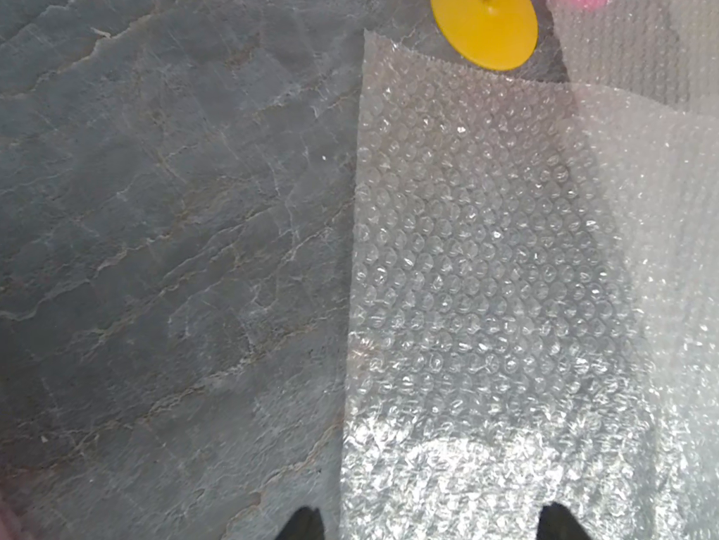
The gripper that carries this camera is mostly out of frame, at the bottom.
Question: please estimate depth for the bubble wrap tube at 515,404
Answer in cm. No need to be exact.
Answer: Approximately 24 centimetres

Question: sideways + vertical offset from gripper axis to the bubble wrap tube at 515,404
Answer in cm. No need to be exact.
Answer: Right: 4 centimetres; down: 8 centimetres

